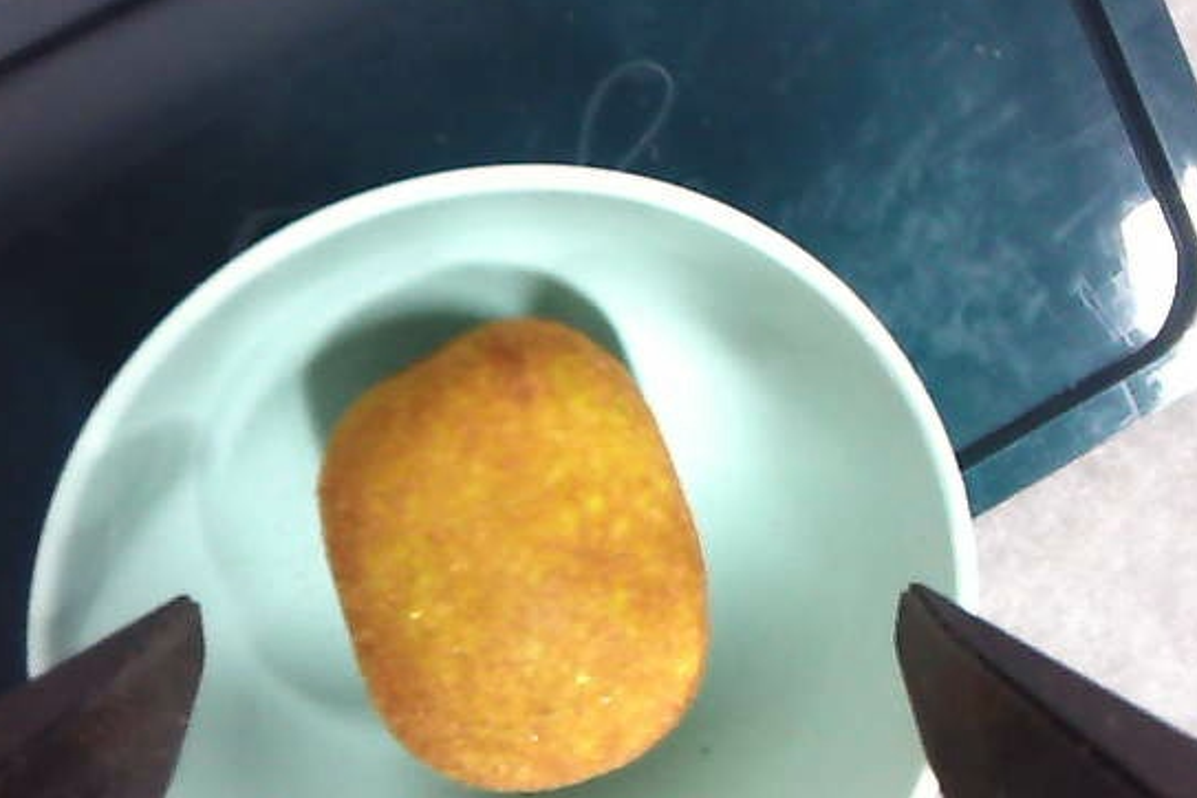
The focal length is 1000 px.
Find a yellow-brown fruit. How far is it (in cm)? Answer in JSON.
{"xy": [510, 554], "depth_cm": 14.1}
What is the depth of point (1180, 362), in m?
0.202
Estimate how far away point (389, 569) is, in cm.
14.3
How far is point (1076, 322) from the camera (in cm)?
19.8
